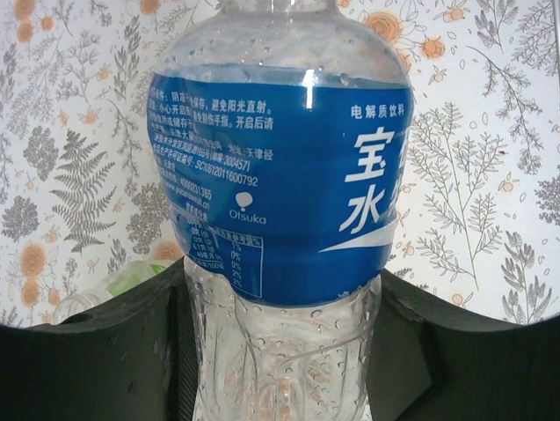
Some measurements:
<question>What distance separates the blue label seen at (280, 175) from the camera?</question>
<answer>Roughly 6.1cm from the viewpoint.</answer>
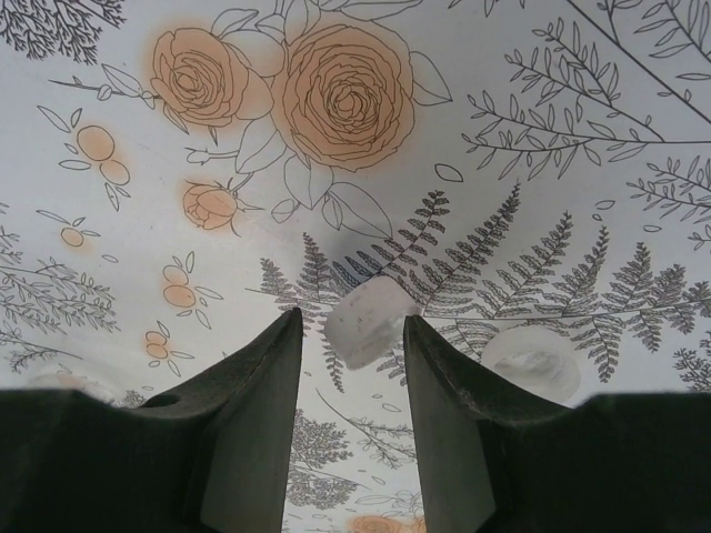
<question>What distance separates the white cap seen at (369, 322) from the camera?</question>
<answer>Roughly 13.7cm from the viewpoint.</answer>
